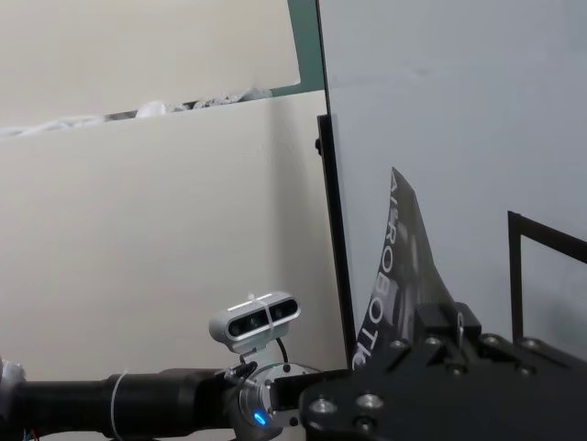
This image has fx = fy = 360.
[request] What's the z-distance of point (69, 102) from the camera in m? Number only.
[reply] 0.819
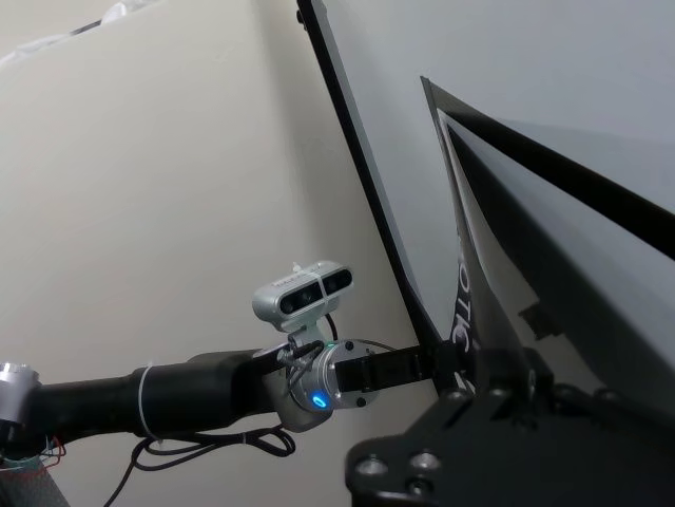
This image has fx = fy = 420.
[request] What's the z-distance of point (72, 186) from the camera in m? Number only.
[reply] 0.776
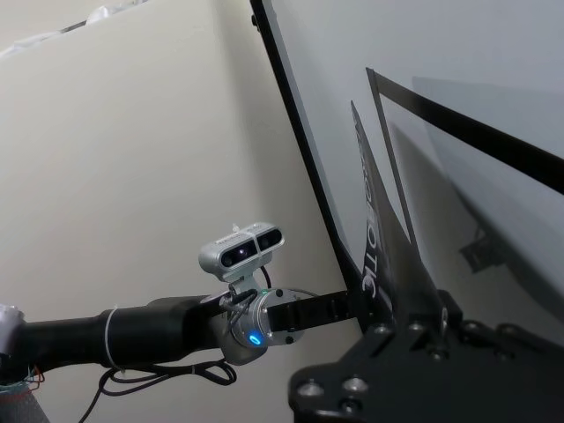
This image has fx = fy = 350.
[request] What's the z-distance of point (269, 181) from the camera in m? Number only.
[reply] 0.769
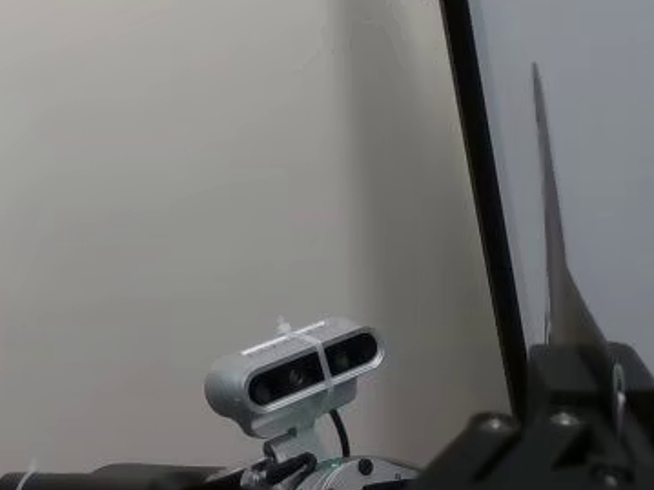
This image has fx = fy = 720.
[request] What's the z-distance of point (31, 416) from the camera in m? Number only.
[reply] 0.793
